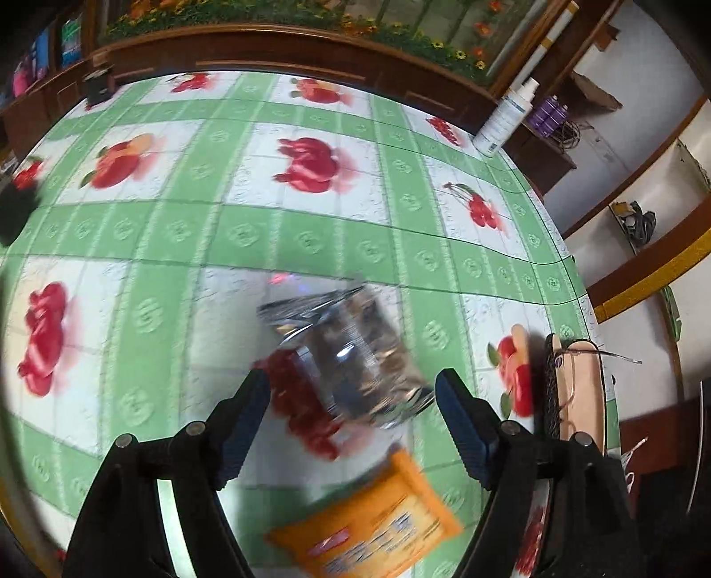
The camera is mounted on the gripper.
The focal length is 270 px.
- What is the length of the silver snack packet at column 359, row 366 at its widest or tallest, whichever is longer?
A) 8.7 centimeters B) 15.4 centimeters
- A
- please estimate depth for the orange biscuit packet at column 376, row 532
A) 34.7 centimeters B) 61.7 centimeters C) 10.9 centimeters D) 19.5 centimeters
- C
